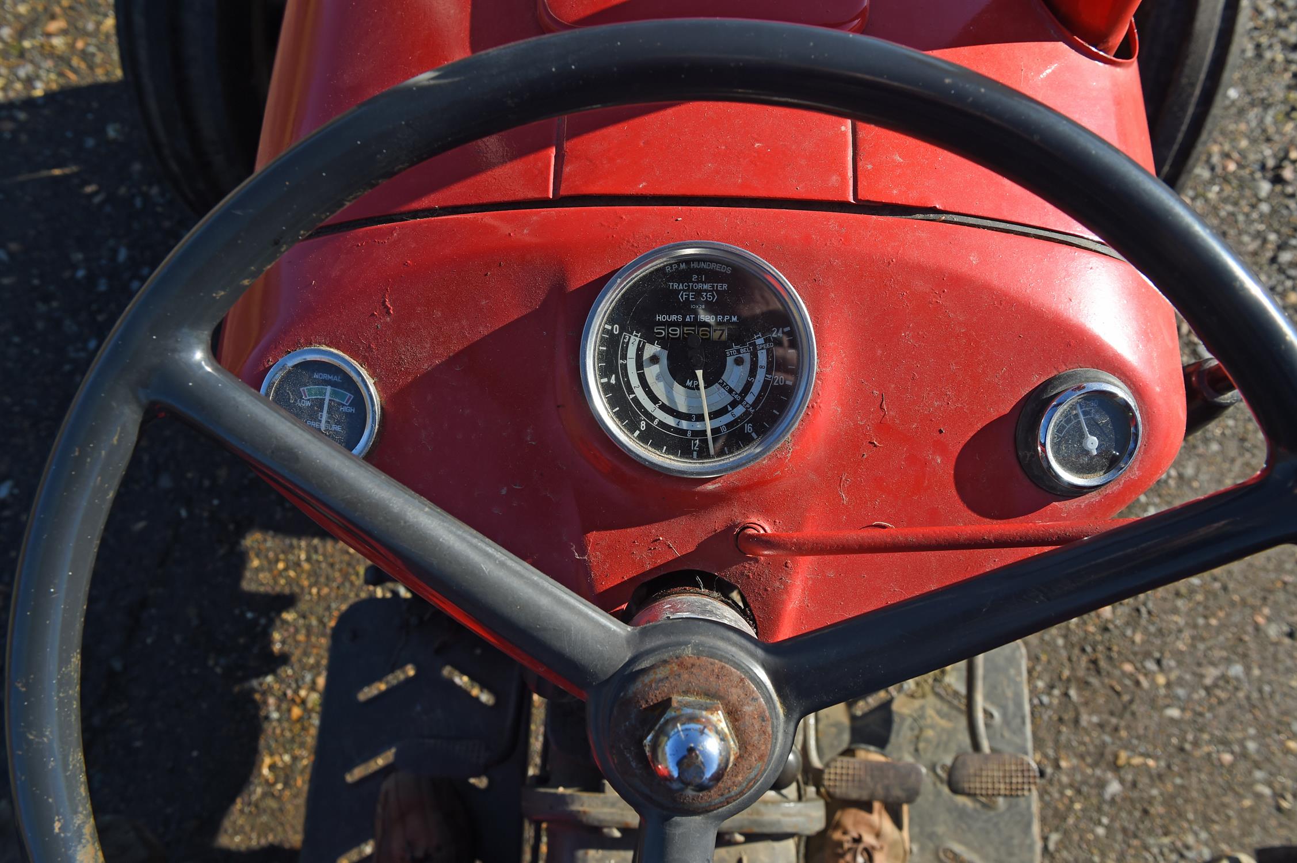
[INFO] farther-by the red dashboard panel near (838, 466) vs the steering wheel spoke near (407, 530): 132 millimetres
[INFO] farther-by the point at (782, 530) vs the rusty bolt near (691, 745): 151 millimetres
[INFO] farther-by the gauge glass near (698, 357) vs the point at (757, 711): 123 millimetres
